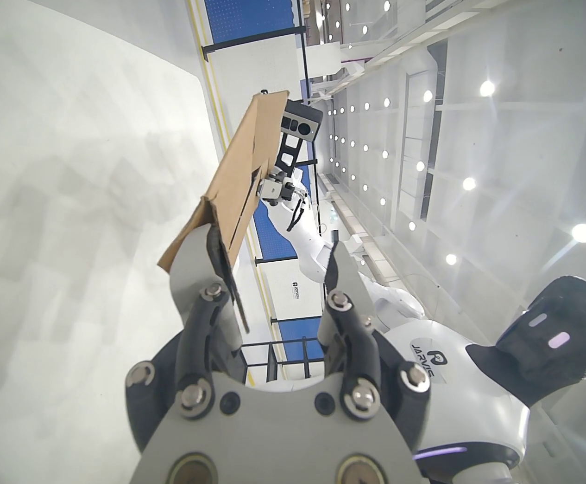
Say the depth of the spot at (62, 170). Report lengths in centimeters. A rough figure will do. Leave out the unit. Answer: 19
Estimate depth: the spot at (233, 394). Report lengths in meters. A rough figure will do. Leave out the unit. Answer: 0.06
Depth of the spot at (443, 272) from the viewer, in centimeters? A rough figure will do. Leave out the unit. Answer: 451
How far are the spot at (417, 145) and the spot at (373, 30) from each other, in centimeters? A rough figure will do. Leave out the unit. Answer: 272
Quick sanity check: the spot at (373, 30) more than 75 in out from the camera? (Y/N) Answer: Y
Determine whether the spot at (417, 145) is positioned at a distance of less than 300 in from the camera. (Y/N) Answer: Y
